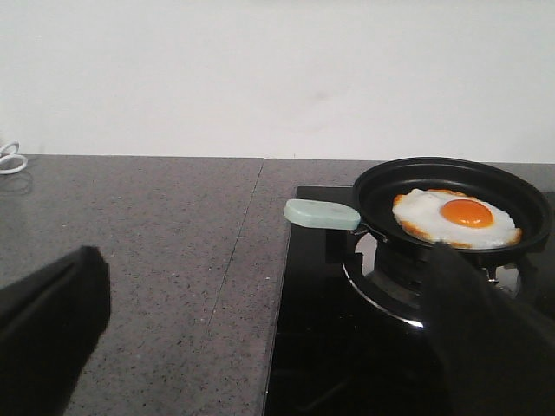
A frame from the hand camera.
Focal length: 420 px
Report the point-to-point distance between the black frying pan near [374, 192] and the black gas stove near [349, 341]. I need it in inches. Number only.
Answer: 6
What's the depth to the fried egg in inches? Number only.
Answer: 15
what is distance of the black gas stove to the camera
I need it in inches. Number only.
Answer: 14
